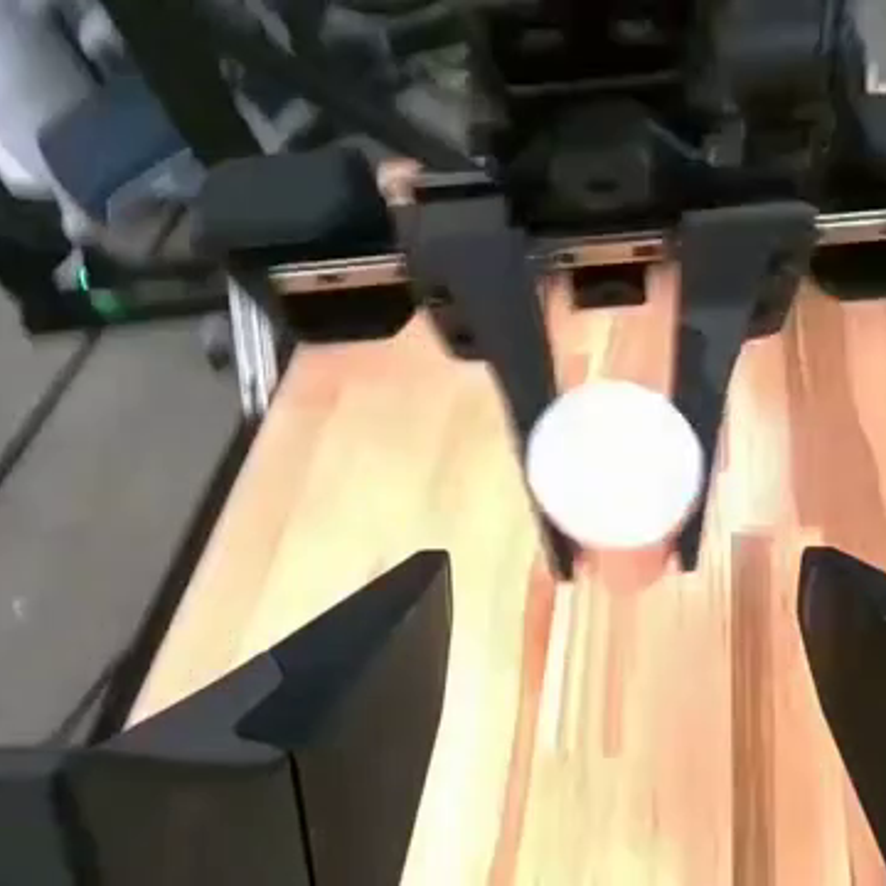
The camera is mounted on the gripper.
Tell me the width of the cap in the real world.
About 0.028 meters
